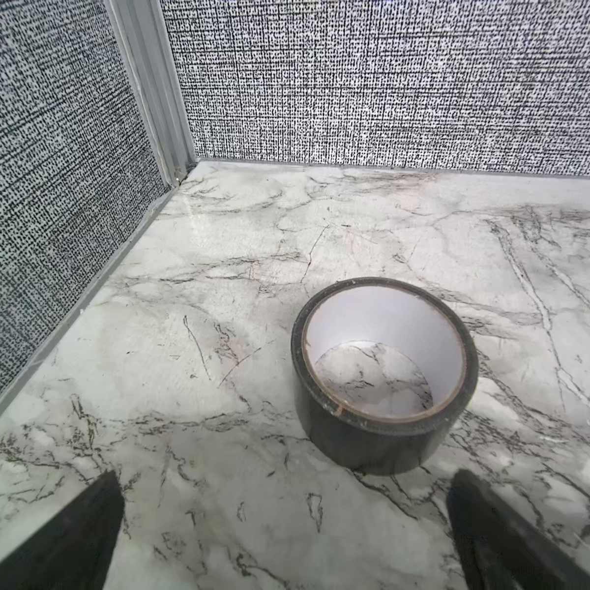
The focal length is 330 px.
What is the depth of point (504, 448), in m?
0.182
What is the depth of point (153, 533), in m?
0.167
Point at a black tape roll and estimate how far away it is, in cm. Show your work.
Position in the image: (373, 443)
Endpoints: (301, 382), (477, 365)
Size in the image = √((477 − 301)² + (382 − 365)²) = 177 px
True size ≈ 8.5 cm
Distance = focal length × true size ÷ size in the image = 330 × 8.5 ÷ 177 = 15.8 cm
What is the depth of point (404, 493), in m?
0.171
